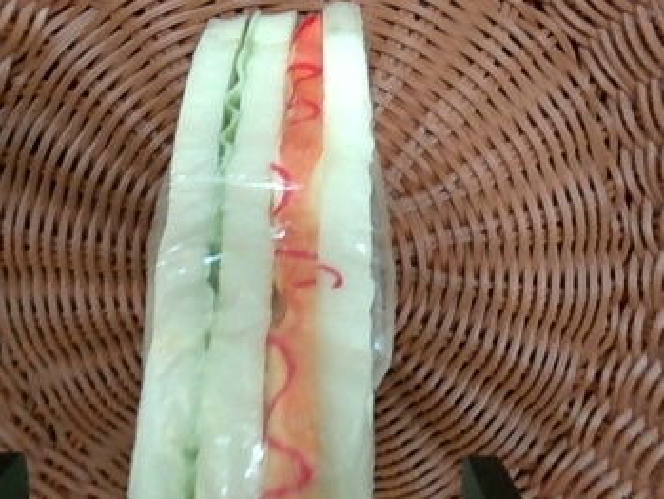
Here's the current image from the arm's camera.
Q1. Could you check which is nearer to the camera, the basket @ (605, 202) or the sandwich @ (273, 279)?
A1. sandwich

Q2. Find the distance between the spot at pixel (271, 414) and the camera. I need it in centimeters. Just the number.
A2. 14.8

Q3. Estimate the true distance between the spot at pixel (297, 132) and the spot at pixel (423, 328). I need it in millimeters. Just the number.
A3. 95

